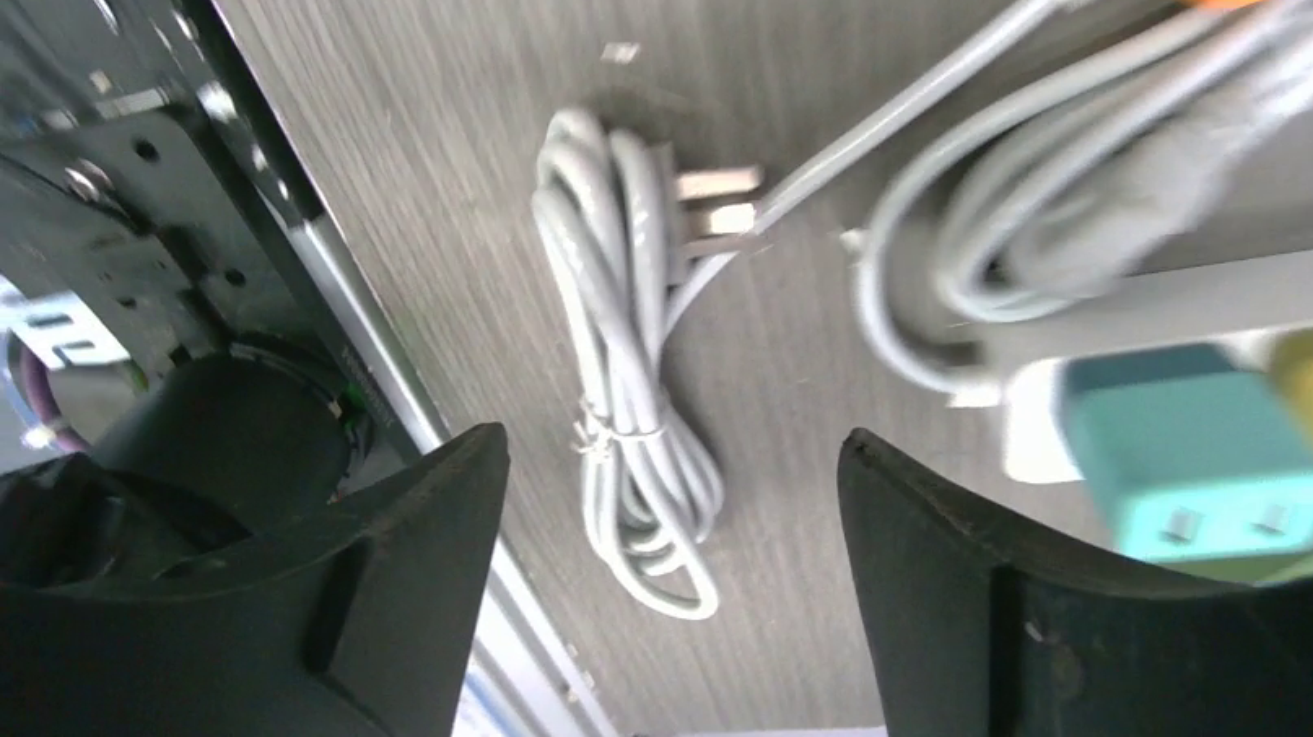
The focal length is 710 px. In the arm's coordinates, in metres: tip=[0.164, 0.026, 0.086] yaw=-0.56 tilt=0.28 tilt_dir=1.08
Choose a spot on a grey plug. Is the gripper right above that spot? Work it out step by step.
Grey plug: pixel (667, 217)
Spot straight below the gripper: (673, 312)
Error right in the picture ≈ -0.002 m
Error up in the picture ≈ 0.024 m
Picture right, in the arm's axes = (cos(yaw), sin(yaw)) = (cos(-0.56), sin(-0.56)) = (0.847, -0.531)
Picture up, in the arm's axes = (-sin(yaw), cos(yaw)) = (0.531, 0.847)
Move = error right * picture right + error up * picture up = -0.002 * (0.847, -0.531) + 0.024 * (0.531, 0.847) = (0.011, 0.021) m
Target = tip + move = (0.164, 0.026) + (0.011, 0.021) = (0.175, 0.047) m
Distance to move = sqrt(0.011^2 + 0.021^2) = 0.024 m
Lined up (within 0.02 m)? 0.024 >= 0.02, so no
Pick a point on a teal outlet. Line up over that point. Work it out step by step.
Teal outlet: pixel (1201, 453)
Spot straight below the gripper: (673, 312)
Error right in the picture ≈ 0.119 m
Error up in the picture ≈ -0.007 m
Picture right, in the arm's axes = (cos(yaw), sin(yaw)) = (cos(-0.56), sin(-0.56)) = (0.847, -0.531)
Picture up, in the arm's axes = (-sin(yaw), cos(yaw)) = (0.531, 0.847)
Move = error right * picture right + error up * picture up = 0.119 * (0.847, -0.531) + (-0.007) * (0.531, 0.847) = (0.097, -0.069) m
Target = tip + move = (0.164, 0.026) + (0.097, -0.069) = (0.261, -0.043) m
Distance to move = sqrt(0.097^2 + (-0.069)^2) = 0.119 m
Lined up to begin with (within 0.02 m)? 0.119 >= 0.02, so no
